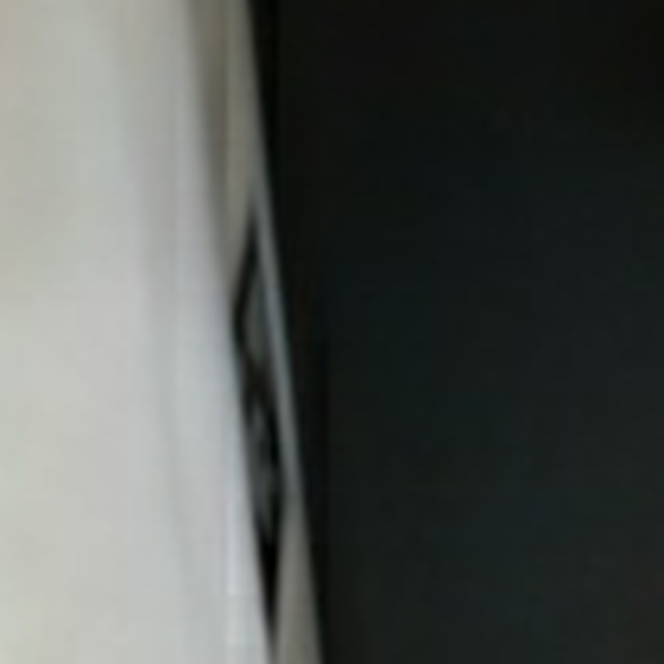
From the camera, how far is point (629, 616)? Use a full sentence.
The distance from the camera to point (629, 616) is 12.6 centimeters.
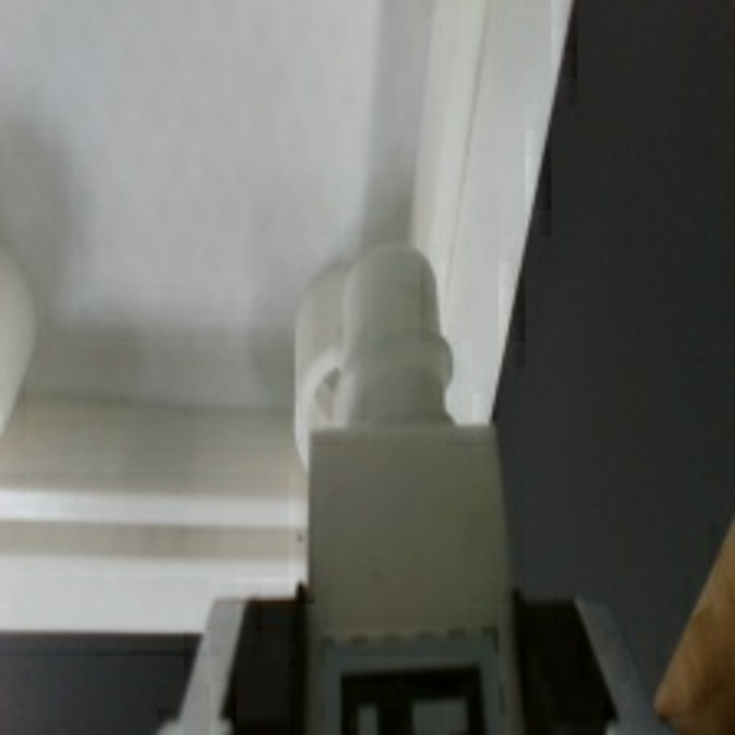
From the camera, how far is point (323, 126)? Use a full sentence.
The distance from the camera to point (323, 126) is 14.3 centimeters.
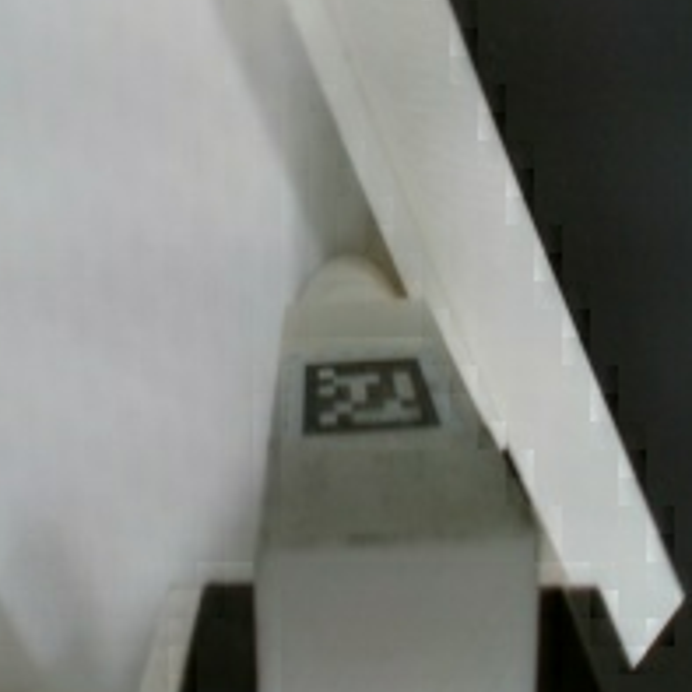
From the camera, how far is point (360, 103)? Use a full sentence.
The distance from the camera to point (360, 103) is 11.0 centimeters.
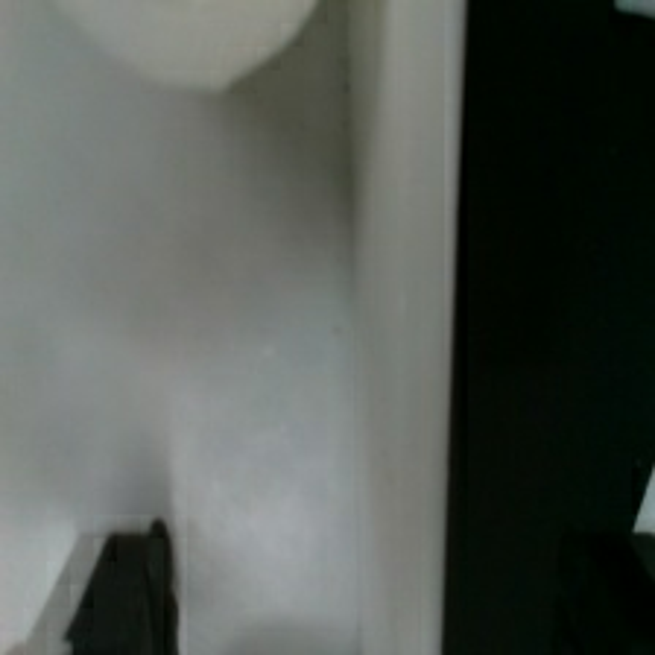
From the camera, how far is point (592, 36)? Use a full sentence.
The distance from the camera to point (592, 36) is 8.3 centimeters.
